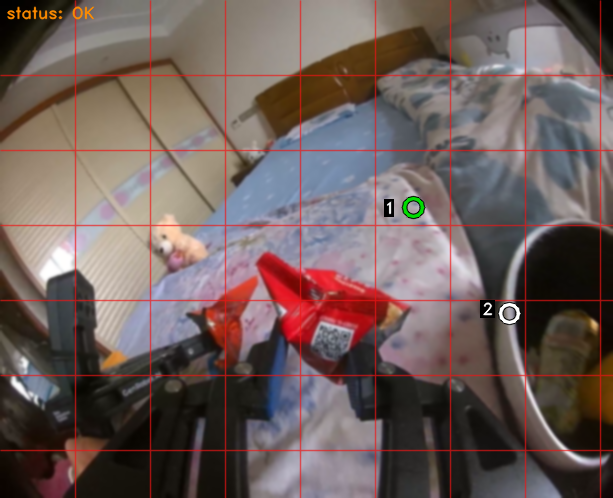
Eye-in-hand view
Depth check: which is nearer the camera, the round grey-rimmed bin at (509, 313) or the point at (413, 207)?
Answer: round grey-rimmed bin at (509, 313)
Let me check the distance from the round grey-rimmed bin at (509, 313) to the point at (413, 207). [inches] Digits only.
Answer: 7.8
